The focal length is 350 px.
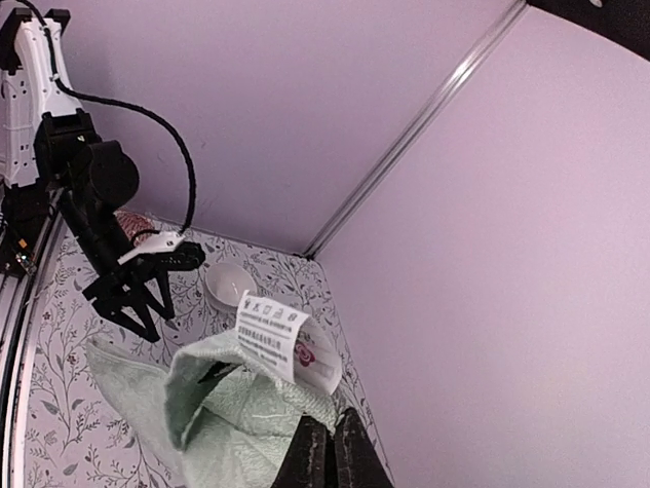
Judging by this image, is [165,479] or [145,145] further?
[145,145]

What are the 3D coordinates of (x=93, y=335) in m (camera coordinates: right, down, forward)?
(-0.403, 0.160, 0.505)

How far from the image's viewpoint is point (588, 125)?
491 millimetres

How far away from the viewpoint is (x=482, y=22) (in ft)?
2.177

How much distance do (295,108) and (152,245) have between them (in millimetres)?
512

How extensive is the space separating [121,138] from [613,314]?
992 millimetres

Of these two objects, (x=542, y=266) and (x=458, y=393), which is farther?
(x=458, y=393)

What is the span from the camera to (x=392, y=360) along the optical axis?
75.4 centimetres

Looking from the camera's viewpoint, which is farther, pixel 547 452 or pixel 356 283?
pixel 356 283

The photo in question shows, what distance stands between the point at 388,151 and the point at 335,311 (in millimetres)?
452

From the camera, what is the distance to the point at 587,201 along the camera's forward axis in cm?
47.9

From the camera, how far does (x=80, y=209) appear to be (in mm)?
300

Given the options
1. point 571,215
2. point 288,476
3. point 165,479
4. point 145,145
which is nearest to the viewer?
point 288,476

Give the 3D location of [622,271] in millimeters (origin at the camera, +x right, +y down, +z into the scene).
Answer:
(466, 44, 409)

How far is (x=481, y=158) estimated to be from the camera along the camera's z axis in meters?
0.683

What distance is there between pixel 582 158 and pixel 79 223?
76.4cm

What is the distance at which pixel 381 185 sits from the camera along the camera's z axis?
920 millimetres

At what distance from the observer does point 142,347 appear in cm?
55.2

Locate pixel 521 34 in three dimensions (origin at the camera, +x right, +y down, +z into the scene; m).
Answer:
(0.461, -0.492, 0.631)

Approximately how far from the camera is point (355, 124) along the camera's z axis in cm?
81.4

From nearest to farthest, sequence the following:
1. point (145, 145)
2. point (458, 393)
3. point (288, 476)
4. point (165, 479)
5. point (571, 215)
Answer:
point (288, 476) < point (165, 479) < point (571, 215) < point (458, 393) < point (145, 145)

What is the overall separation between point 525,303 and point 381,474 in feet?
1.946

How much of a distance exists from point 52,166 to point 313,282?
75.8 cm
